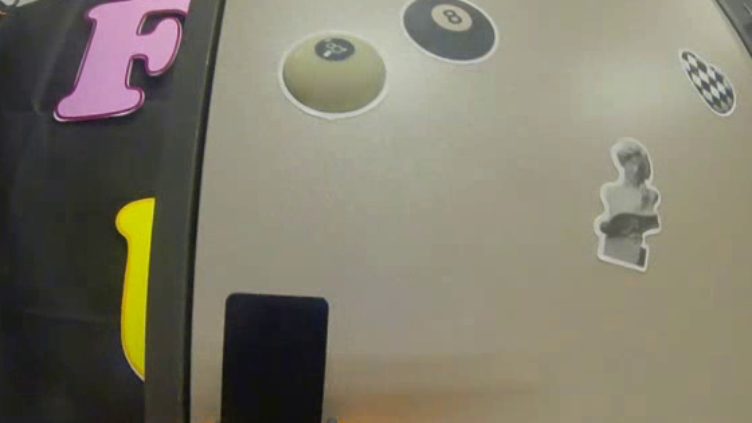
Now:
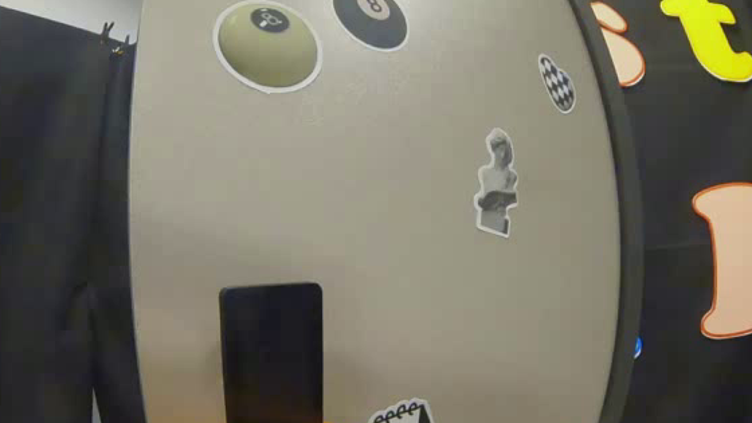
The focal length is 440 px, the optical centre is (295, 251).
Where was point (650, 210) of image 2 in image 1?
hidden
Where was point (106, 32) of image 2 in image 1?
out of view
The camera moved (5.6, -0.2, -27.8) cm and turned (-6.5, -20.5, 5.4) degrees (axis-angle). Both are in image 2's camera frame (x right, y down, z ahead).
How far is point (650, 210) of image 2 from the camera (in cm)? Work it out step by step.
Match in image 1: hidden, so can't triangulate
Depth by eye ≈ 54.8 cm
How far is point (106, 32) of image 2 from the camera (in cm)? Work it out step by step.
Match in image 1: out of view, so can't triangulate
Depth by eye ≈ 115.4 cm
